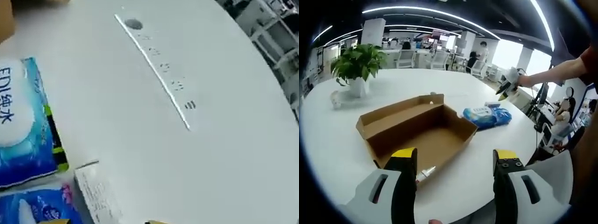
Give me the range from the camera to the slim white carton at (105, 217).
A. 23.8 cm
B. 14.4 cm

B. 14.4 cm

distance camera the surface at (112, 180)
A. 33.8 cm
B. 51.9 cm
C. 79.7 cm
D. 22.0 cm

D. 22.0 cm

please estimate depth for the surface at (42, 114)
A. 11.9 cm
B. 27.7 cm
C. 18.1 cm

C. 18.1 cm

